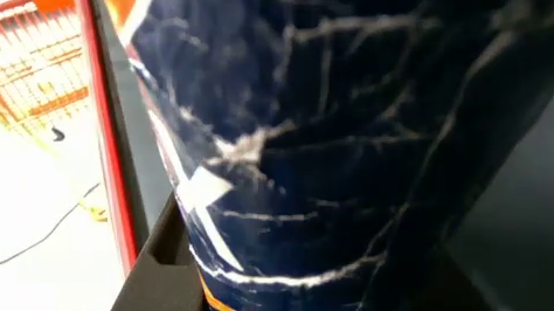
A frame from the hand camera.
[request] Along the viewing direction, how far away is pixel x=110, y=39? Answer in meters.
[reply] Somewhere near 0.268 meters.
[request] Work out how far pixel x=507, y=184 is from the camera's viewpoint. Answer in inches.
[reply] It's 8.0 inches away.
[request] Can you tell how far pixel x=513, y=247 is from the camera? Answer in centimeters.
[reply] That's 18.2 centimeters.
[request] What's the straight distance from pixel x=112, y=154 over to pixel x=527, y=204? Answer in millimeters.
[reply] About 222 millimeters apart.
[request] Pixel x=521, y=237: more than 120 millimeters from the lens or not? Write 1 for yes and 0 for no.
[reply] 1
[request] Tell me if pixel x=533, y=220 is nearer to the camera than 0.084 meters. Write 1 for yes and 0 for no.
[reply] 0
